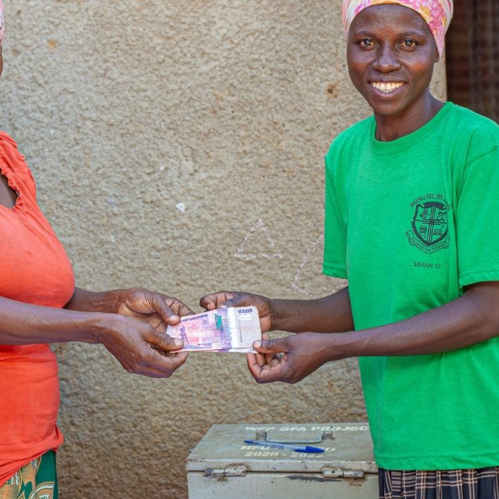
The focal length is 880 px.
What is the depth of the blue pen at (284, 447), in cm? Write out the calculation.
Edges: (244, 442), (324, 451)
Real size parallel to the image plane ≈ 28.3 cm
Size in pixels = √((324 - 244)² + (451 - 442)²) = 81 px
Depth = focal length · real size / size in pixels = 880 · 28.3 / 81 = 307.5 cm
